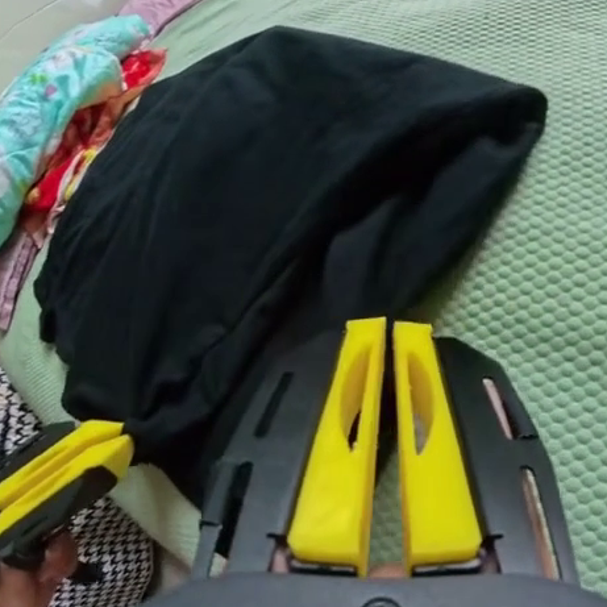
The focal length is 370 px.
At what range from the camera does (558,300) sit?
13.9cm

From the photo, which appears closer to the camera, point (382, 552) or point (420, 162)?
point (382, 552)

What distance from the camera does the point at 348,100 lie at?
232 millimetres

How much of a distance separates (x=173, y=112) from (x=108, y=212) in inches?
5.03

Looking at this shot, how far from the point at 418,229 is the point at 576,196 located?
86mm

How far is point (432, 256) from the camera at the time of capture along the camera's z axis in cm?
17.3

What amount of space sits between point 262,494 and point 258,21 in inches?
22.30

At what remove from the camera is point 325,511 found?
6.4 centimetres

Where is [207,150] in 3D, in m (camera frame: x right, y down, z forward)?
(-0.079, -0.119, 0.280)

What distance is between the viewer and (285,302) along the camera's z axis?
21.0 centimetres

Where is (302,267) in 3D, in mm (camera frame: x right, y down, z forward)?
(-1, -20, 210)

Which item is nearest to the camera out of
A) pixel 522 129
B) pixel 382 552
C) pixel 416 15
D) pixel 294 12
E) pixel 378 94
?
pixel 382 552

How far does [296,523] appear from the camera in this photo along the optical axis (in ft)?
0.207

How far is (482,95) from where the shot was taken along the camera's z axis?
0.564 feet

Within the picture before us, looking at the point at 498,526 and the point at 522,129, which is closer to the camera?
the point at 498,526

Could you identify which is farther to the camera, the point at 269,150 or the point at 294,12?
the point at 294,12

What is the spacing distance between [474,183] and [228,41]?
0.478 metres

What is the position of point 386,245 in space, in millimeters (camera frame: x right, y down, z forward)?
(43, -31, 190)

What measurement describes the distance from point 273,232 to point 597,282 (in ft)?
0.603

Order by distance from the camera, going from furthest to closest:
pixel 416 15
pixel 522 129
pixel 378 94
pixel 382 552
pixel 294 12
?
pixel 294 12
pixel 416 15
pixel 378 94
pixel 522 129
pixel 382 552

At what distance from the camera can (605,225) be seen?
0.135m

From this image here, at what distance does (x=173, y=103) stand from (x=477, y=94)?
35.2cm

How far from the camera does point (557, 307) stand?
0.455 ft
